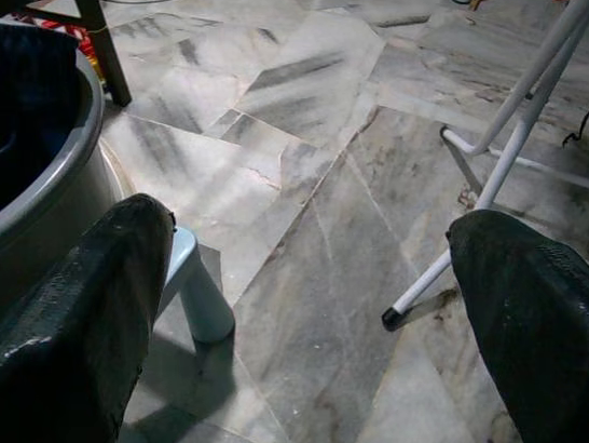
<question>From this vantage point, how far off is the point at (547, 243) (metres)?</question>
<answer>0.076</answer>
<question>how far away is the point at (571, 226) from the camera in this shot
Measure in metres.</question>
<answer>0.987</answer>
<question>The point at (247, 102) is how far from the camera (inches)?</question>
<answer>47.6</answer>
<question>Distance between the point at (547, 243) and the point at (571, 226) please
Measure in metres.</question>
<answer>1.073</answer>
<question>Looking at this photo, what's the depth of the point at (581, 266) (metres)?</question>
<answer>0.071</answer>
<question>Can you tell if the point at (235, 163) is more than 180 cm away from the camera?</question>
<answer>No</answer>
